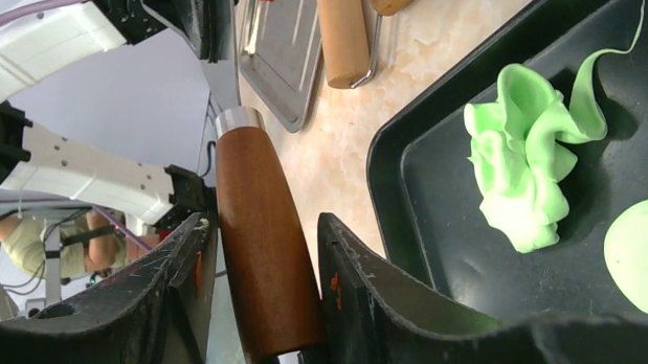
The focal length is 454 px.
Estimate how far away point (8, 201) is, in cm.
88.8
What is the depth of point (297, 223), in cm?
14.2
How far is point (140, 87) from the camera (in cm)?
85.8
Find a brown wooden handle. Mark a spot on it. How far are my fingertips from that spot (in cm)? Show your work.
Where the fingertips would meet: at (264, 220), depth ≈ 14.9 cm
Brown wooden handle: at (264, 250), depth ≈ 12.9 cm
Ahead = object depth - fingertip depth = 12.9 - 14.9 = -2.0 cm
Right of the fingertips ≈ 0.0 cm
Down from the fingertips ≈ 0.6 cm
Total distance = sqrt(ahead^2 + right^2 + down^2) = sqrt((-2.0)^2 + 0.0^2 + 0.6^2) = 2.1 cm
